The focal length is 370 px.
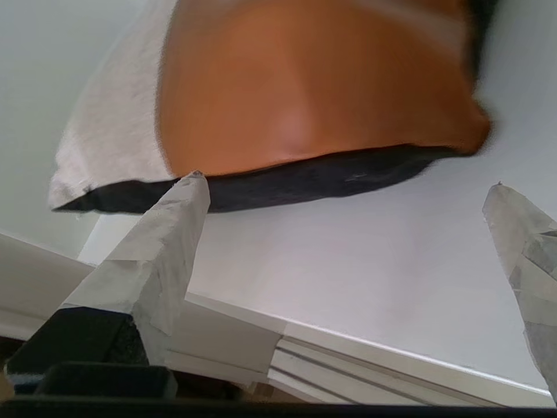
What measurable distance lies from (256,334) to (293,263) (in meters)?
0.557

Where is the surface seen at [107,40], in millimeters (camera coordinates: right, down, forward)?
(-246, -244, 565)

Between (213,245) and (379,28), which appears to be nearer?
(379,28)

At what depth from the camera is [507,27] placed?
210 mm

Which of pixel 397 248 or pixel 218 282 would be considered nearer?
pixel 397 248

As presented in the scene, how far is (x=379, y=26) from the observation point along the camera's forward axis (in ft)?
0.528

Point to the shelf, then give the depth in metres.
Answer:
(346, 260), 0.213 metres

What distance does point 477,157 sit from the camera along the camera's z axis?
184 millimetres

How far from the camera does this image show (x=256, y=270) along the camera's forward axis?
0.264 metres

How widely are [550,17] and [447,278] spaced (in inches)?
6.24

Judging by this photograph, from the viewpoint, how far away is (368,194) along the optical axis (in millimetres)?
222

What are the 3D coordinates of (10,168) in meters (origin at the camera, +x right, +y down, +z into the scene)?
(-0.330, -0.050, 0.496)

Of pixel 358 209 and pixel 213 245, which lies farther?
pixel 213 245

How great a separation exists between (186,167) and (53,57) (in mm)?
405

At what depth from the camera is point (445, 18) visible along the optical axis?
17.9cm

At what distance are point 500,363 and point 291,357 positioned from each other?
0.656m

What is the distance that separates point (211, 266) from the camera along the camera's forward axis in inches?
11.96

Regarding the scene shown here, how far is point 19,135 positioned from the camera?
1.642 feet
